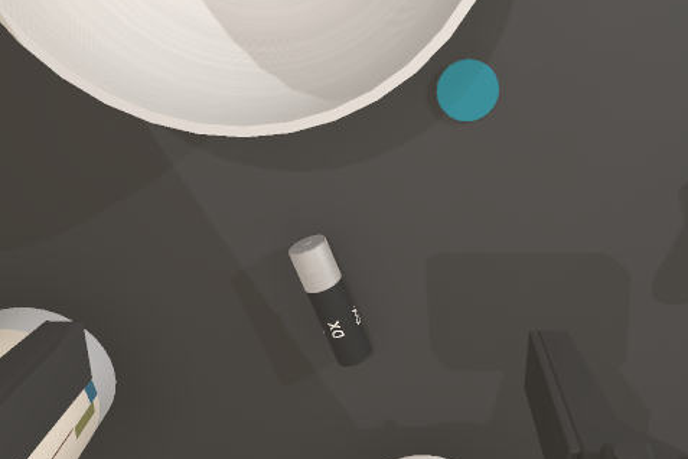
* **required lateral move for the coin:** right
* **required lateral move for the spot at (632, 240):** right
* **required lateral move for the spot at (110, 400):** left
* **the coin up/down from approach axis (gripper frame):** 3 centimeters up
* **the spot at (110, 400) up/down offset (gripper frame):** 9 centimeters down
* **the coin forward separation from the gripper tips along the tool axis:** 11 centimeters
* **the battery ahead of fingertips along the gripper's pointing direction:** 10 centimeters
